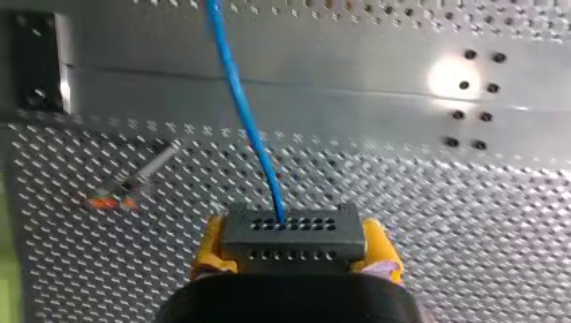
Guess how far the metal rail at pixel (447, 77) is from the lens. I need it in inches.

16.5 in

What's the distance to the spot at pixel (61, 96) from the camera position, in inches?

16.9 in

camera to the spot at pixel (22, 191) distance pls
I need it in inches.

18.5 in

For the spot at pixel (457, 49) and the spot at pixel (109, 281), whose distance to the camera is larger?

The spot at pixel (109, 281)

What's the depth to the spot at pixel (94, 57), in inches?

16.6 in

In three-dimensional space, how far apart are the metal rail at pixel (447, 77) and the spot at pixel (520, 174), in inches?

5.5 in

